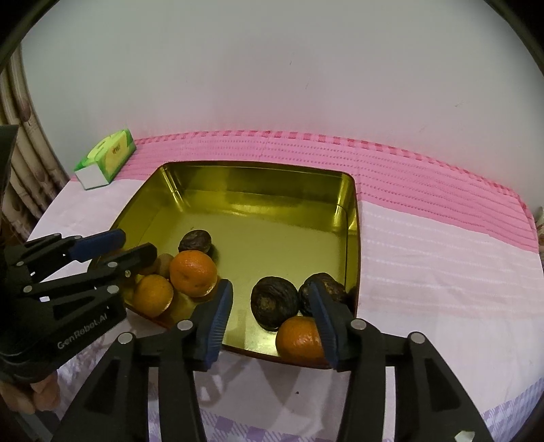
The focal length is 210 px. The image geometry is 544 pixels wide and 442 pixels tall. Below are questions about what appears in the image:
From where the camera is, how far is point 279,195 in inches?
9.52

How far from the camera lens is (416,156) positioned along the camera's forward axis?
0.942 feet

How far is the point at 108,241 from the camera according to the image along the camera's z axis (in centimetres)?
13.9

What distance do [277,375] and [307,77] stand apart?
1.256 ft

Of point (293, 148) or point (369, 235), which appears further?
point (293, 148)

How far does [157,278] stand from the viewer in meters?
0.159

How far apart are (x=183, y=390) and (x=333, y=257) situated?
0.572 feet

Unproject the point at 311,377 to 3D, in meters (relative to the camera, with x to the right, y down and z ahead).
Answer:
(0.032, 0.112, 0.129)

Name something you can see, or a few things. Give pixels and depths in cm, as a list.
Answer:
- green tissue box [107, 158]: 30.3 cm
- orange [297, 340]: 11.6 cm
- gold tray [258, 180]: 23.4 cm

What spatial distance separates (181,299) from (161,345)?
0.123 meters

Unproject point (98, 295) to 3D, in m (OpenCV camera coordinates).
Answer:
(-0.083, 0.031, 0.071)

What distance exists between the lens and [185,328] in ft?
0.233

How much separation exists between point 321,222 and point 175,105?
1.254ft

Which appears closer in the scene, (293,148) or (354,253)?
(354,253)

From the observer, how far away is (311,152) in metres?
0.306

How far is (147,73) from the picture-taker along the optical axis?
0.951 ft

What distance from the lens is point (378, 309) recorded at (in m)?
0.155
